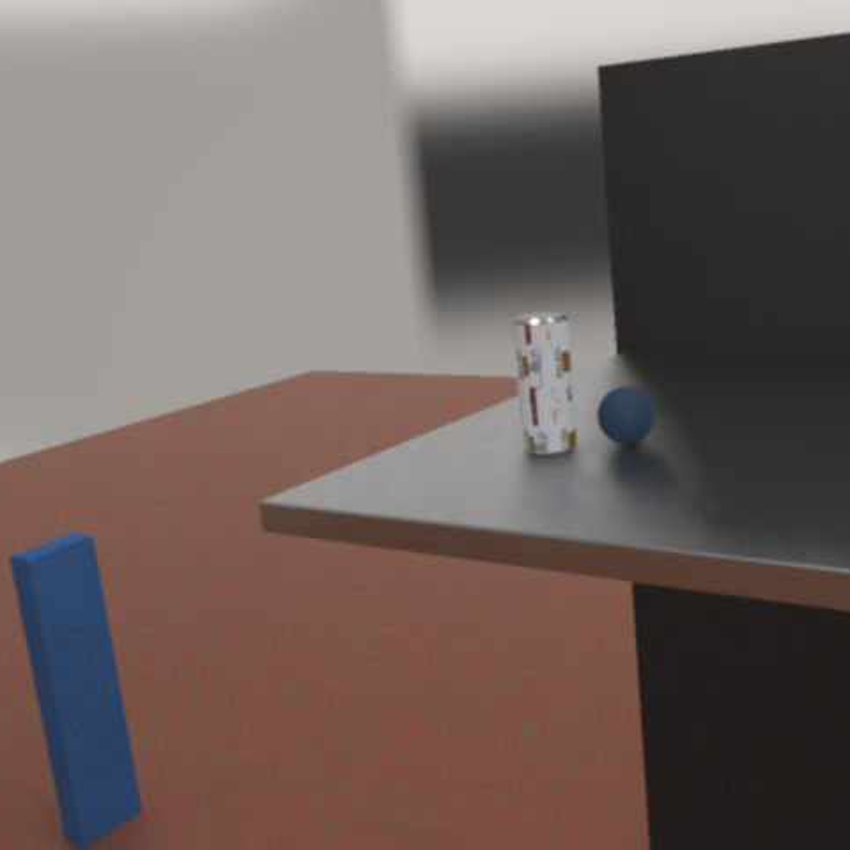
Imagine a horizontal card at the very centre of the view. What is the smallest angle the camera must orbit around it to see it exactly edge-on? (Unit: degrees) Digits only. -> 13
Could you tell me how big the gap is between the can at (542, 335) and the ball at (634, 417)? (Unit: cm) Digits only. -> 2
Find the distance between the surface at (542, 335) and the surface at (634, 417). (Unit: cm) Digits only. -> 12
